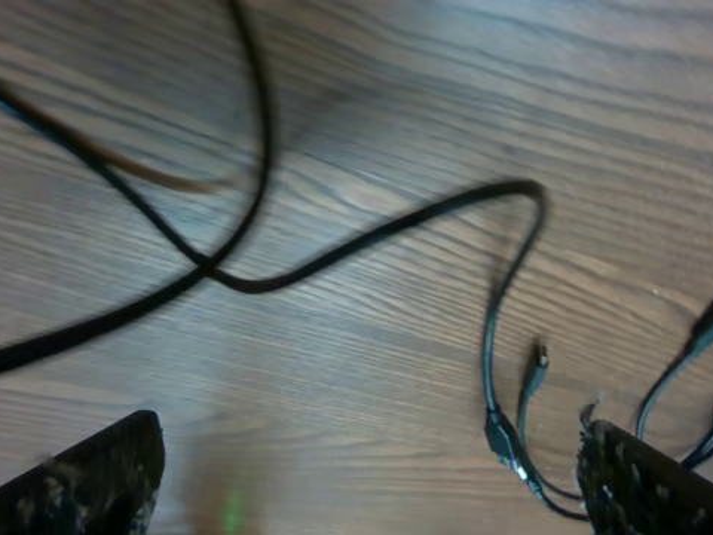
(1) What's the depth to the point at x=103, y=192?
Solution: The camera is 179 millimeters from the point at x=103, y=192.
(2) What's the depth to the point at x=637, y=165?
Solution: The camera is 182 millimeters from the point at x=637, y=165.
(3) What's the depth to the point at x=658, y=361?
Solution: The camera is 264 millimeters from the point at x=658, y=361.
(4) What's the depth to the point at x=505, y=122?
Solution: The camera is 169 millimeters from the point at x=505, y=122.
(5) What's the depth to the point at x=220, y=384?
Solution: The camera is 254 millimeters from the point at x=220, y=384.
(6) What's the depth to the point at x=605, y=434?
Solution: The camera is 84 millimeters from the point at x=605, y=434.
